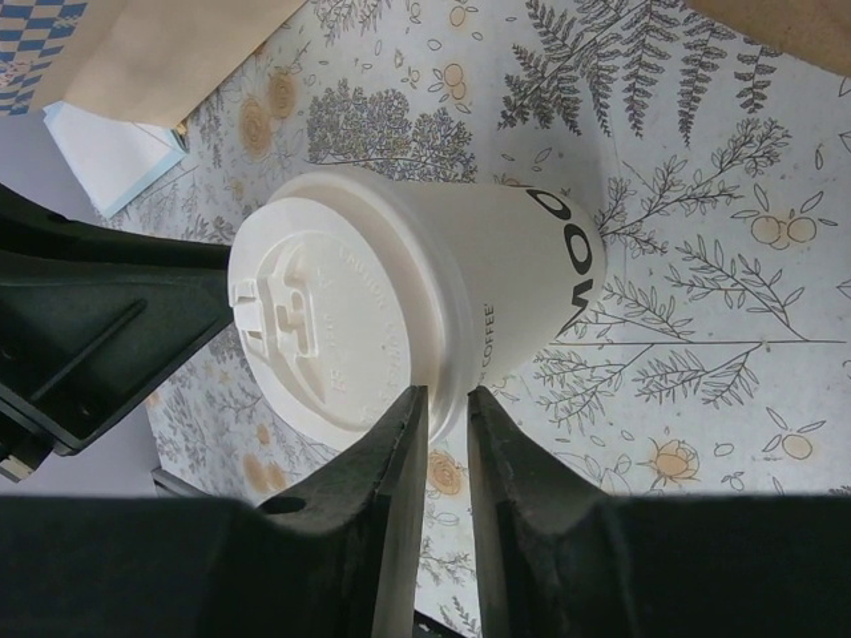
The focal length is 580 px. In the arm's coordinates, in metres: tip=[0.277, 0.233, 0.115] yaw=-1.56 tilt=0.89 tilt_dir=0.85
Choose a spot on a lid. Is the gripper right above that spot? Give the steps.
Lid: at (313, 295)
Going straight down, the gripper lands at: (454, 392)
Offset right in the image ≈ -0.047 m
Offset up in the image ≈ 0.020 m
Image right, in the arm's axes = (cos(yaw), sin(yaw)) = (cos(-1.56), sin(-1.56)) = (0.011, -1.000)
Image up, in the arm's axes = (-sin(yaw), cos(yaw)) = (1.000, 0.011)
Move = offset right × image right + offset up × image up = -0.047 × (0.011, -1.000) + 0.020 × (1.000, 0.011) = (0.019, 0.047) m
Goal = tip + move = (0.277, 0.233) + (0.019, 0.047) = (0.296, 0.280) m
Length of the move = √(0.019² + 0.047²) = 0.051 m
Lined up (within 0.02 m)? 0.051 ≥ 0.02, so no
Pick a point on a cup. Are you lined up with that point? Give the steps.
Cup: at (407, 282)
Going straight down, the gripper lands at: (454, 392)
Offset right in the image ≈ -0.011 m
Offset up in the image ≈ 0.028 m
Image right, in the arm's axes = (cos(yaw), sin(yaw)) = (cos(-1.56), sin(-1.56)) = (0.011, -1.000)
Image up, in the arm's axes = (-sin(yaw), cos(yaw)) = (1.000, 0.011)
Move = offset right × image right + offset up × image up = -0.011 × (0.011, -1.000) + 0.028 × (1.000, 0.011) = (0.028, 0.011) m
Goal = tip + move = (0.277, 0.233) + (0.028, 0.011) = (0.305, 0.244) m
Length of the move = √(0.028² + 0.011²) = 0.030 m
Lined up (within 0.02 m)? 0.030 ≥ 0.02, so no
